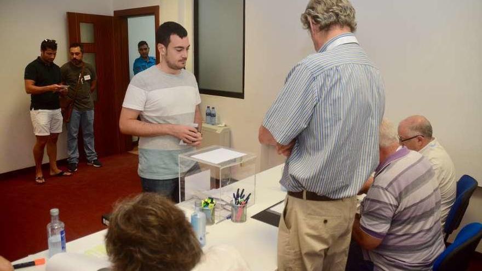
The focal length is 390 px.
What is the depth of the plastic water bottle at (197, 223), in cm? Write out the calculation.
Edges: (201, 200), (201, 245)
Actual size across the line of sight ≈ 20.0 cm
Size in pixels = 245 − 200 = 45 px
Distance from the camera = focal length × actual size / size in pixels = 390 × 20.0 / 45 = 173.3 cm
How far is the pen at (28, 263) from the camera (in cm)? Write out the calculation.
Edges: (12, 267), (45, 260)
Actual size across the line of sight ≈ 13.4 cm
Size in pixels = √((45 − 12)² + (267 − 260)²) = 34 px
Distance from the camera = focal length × actual size / size in pixels = 390 × 13.4 / 34 = 153.7 cm
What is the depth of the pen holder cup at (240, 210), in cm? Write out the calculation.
Edges: (241, 201), (241, 222)
Actual size across the line of sight ≈ 11.0 cm
Size in pixels = 222 − 201 = 21 px
Distance from the camera = focal length × actual size / size in pixels = 390 × 11.0 / 21 = 204.3 cm
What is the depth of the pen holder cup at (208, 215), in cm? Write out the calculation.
Edges: (208, 208), (208, 225)
Actual size across the line of sight ≈ 8.6 cm
Size in pixels = 225 − 208 = 17 px
Distance from the camera = focal length × actual size / size in pixels = 390 × 8.6 / 17 = 197.3 cm
